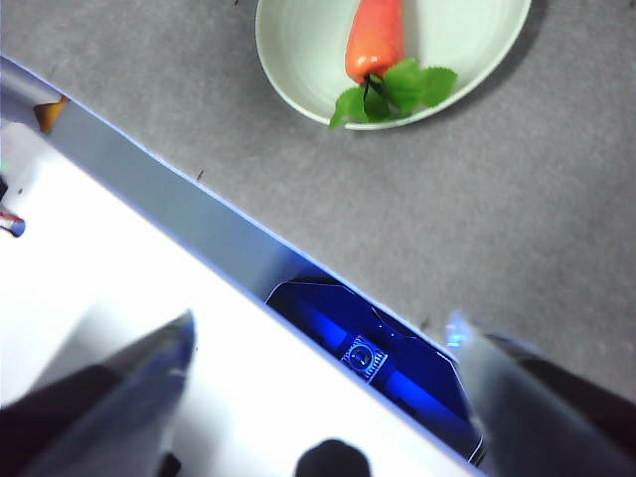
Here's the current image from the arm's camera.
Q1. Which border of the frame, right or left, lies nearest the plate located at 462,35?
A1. right

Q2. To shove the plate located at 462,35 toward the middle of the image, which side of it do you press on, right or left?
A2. right

